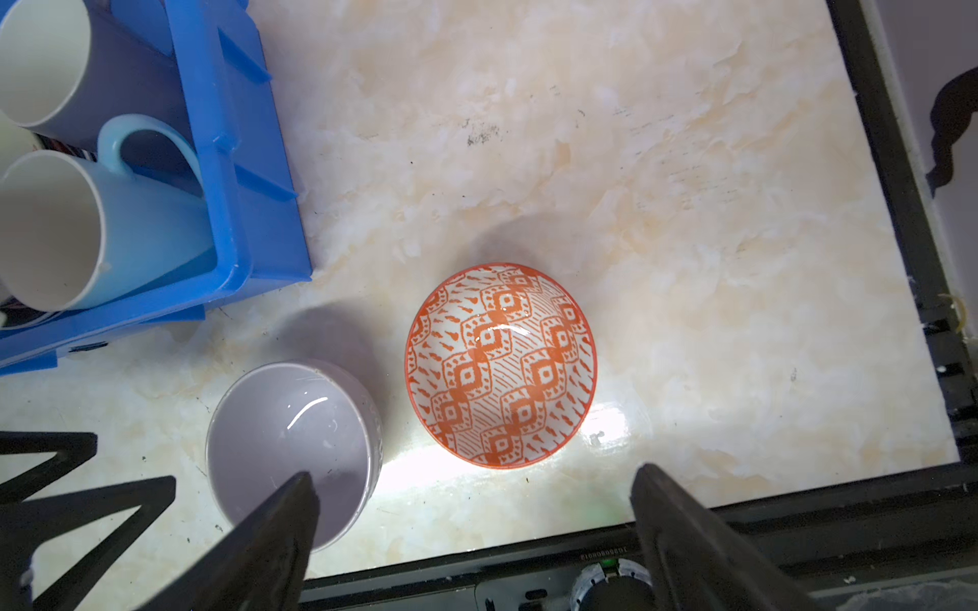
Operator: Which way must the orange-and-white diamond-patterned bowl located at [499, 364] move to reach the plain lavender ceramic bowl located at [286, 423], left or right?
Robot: left
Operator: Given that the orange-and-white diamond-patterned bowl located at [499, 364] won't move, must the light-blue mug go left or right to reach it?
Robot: right
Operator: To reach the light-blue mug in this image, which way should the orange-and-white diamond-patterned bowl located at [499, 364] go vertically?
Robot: up
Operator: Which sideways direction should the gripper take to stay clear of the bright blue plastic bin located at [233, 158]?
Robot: right
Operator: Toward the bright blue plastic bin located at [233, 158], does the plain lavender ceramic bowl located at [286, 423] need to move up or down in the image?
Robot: up
